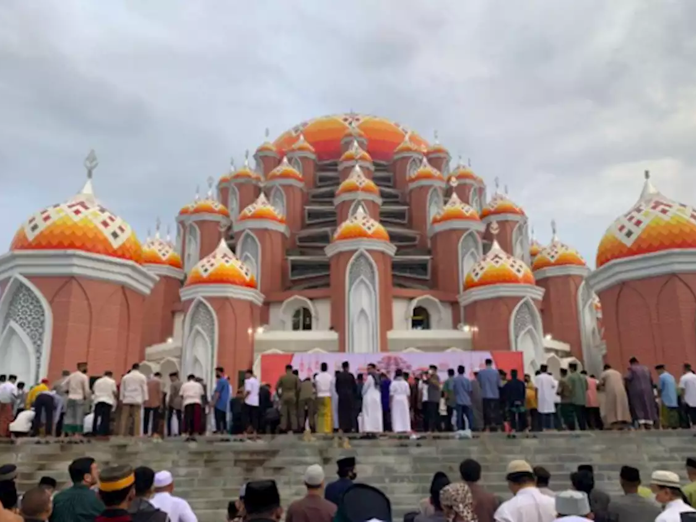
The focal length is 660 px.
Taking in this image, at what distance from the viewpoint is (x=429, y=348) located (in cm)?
2333

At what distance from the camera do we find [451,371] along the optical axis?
503 inches

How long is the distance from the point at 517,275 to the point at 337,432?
13.3 meters

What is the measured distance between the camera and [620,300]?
17133 millimetres

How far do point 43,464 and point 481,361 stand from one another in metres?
12.1

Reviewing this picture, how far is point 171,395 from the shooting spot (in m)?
12.7

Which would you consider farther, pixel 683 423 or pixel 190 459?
pixel 683 423

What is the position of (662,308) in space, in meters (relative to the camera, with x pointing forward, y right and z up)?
(16.27, 7.78, -1.18)

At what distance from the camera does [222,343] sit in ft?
71.4

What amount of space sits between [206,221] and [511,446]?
2258 centimetres

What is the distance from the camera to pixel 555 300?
28548 mm

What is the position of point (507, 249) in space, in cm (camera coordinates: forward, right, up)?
(3068, 743, 52)

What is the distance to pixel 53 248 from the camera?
52.0ft

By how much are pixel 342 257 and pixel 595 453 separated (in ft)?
48.7

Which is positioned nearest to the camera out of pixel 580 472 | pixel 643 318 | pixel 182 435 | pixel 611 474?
pixel 580 472

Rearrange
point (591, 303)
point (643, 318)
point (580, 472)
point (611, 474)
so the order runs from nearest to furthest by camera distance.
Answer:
point (580, 472) → point (611, 474) → point (643, 318) → point (591, 303)

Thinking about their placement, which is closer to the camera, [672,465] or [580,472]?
[580,472]

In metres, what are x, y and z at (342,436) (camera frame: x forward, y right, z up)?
(10.92, -0.09, -2.91)

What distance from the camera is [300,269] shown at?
2950 centimetres

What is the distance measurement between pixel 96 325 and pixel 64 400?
13.6 ft

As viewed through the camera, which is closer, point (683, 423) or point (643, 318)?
point (683, 423)

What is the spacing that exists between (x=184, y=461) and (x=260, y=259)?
1785cm

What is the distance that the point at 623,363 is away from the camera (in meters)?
16.8
